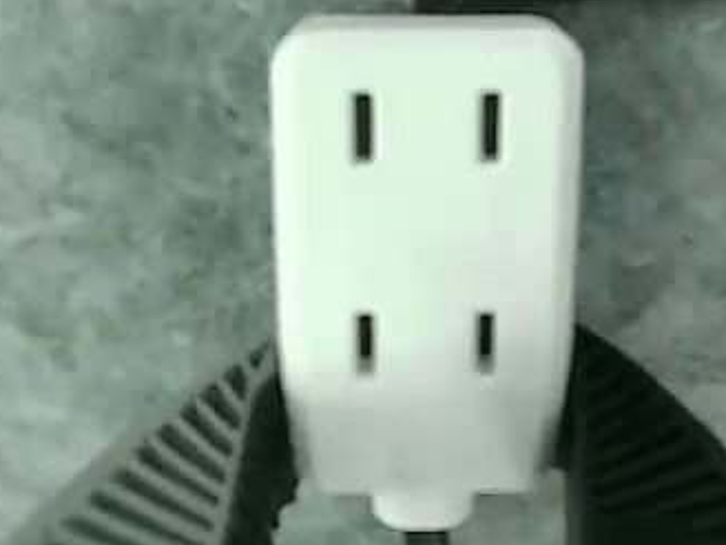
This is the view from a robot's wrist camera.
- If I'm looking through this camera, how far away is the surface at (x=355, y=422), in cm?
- Approximately 10.8 centimeters
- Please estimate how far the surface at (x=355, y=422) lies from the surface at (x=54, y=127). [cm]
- Approximately 4.9 centimeters
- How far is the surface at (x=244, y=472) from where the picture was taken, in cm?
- Approximately 10.0 centimeters
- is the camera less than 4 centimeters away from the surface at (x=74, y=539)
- No
